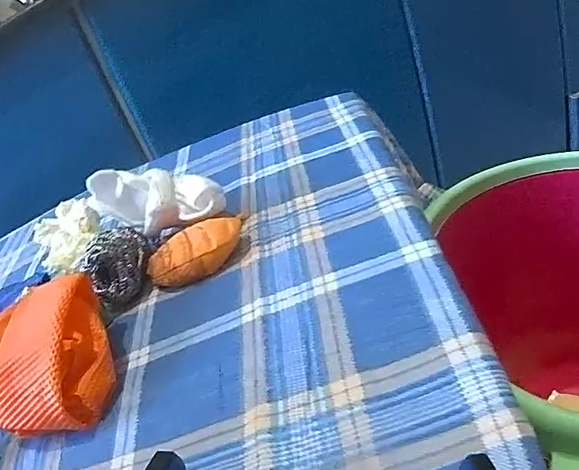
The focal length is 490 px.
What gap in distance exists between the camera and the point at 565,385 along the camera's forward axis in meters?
0.400

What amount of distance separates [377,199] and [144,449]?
0.187 metres

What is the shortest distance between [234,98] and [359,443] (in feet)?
2.100

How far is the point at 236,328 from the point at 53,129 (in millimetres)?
556

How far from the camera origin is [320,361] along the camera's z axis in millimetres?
197

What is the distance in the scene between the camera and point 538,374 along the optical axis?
40.7cm

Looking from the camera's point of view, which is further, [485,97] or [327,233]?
[485,97]

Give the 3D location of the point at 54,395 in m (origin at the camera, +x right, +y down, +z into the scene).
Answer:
(-0.110, 0.069, 0.198)

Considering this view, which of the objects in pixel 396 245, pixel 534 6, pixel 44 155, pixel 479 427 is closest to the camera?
pixel 479 427

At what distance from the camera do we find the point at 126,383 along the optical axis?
0.760 ft

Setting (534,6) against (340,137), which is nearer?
(340,137)

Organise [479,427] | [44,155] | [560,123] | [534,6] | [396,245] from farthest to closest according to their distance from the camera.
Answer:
1. [560,123]
2. [534,6]
3. [44,155]
4. [396,245]
5. [479,427]

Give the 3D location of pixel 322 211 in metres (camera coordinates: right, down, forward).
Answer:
(0.020, -0.015, 0.297)

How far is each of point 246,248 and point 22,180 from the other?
0.529 m

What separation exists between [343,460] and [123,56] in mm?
640

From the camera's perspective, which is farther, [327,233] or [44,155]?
[44,155]

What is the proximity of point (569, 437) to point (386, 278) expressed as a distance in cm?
10.9

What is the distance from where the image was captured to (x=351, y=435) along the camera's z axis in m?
0.162

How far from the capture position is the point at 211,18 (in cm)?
65.6

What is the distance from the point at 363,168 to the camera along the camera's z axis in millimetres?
325

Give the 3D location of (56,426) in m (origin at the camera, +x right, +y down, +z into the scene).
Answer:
(-0.114, 0.086, 0.202)

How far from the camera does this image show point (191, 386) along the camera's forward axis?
213mm

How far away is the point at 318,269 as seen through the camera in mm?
248
